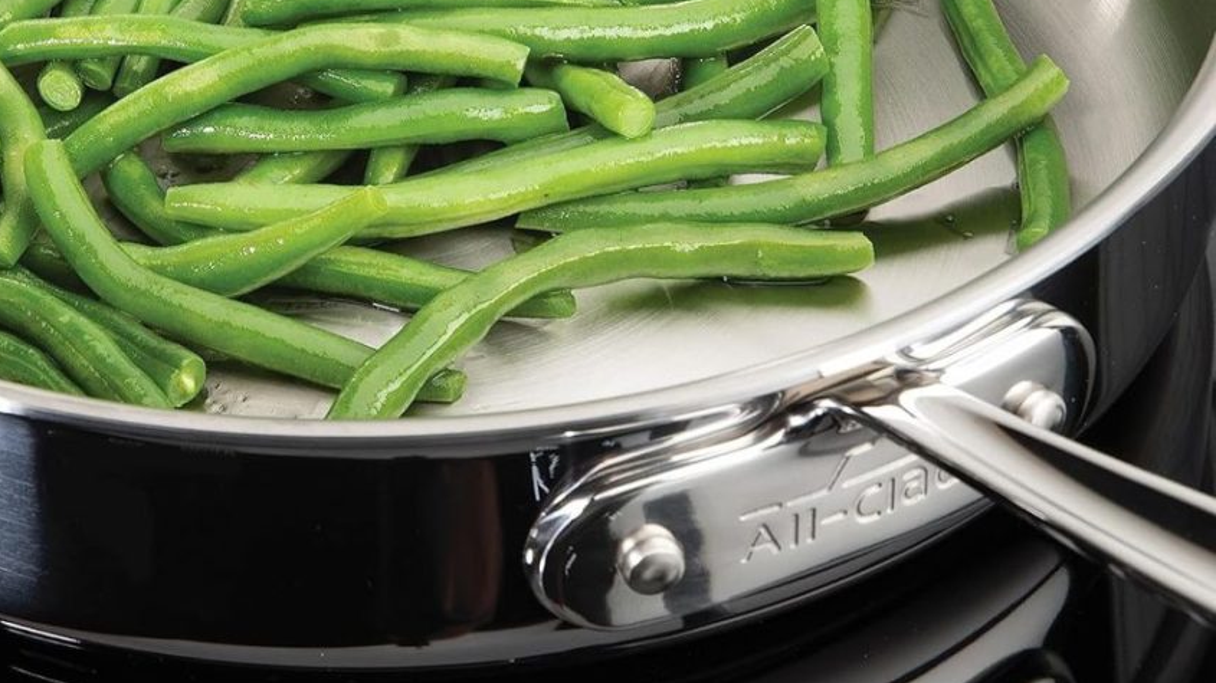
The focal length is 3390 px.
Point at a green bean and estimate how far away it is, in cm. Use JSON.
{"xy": [525, 177], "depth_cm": 56.9}
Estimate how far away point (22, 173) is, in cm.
57.0
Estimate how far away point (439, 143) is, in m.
0.591
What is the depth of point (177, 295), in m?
0.544
